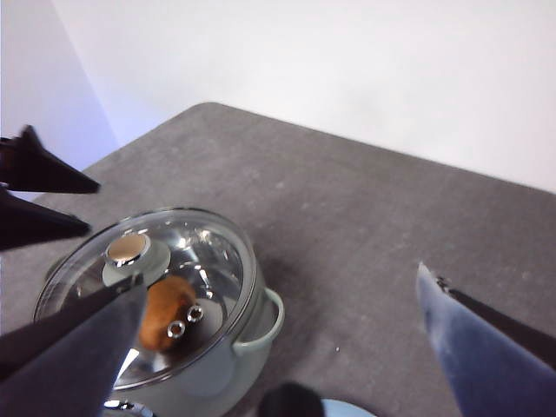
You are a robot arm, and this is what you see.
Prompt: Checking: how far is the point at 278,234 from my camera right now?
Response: About 25.7 inches.

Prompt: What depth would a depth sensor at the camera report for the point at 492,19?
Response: About 21.7 inches.

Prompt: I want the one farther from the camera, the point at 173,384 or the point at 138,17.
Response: The point at 138,17.

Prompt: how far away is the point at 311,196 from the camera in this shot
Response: About 28.1 inches.

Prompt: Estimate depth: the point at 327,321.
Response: About 20.4 inches.

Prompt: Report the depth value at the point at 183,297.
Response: About 18.2 inches.

